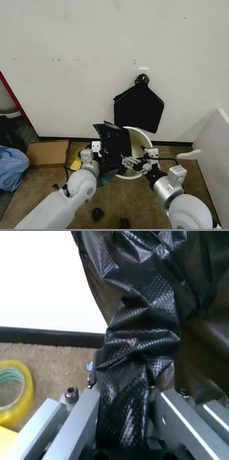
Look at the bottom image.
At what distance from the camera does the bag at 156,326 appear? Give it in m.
0.096 m from the camera.
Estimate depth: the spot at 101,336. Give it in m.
The depth is 0.498 m.
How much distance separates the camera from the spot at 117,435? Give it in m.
The depth is 0.082 m.
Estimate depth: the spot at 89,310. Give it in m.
Depth: 0.489 m.
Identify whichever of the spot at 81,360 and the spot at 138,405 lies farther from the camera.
The spot at 81,360, by depth.
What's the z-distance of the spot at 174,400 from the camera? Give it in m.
The spot at 174,400 sits about 0.081 m away.
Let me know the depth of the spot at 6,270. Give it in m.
Depth: 0.374 m.
